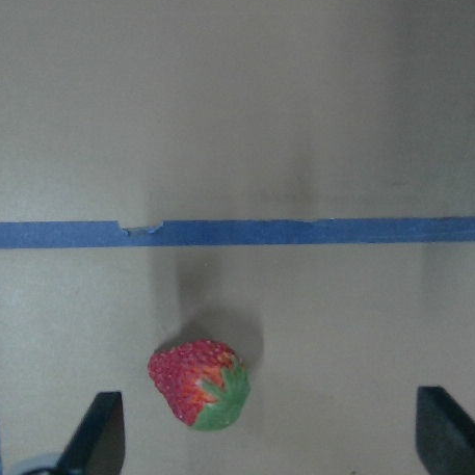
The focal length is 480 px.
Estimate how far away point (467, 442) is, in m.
0.114
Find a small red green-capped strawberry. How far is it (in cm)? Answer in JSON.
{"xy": [200, 375], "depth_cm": 16.5}
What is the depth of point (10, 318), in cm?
18.2
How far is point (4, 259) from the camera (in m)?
0.177
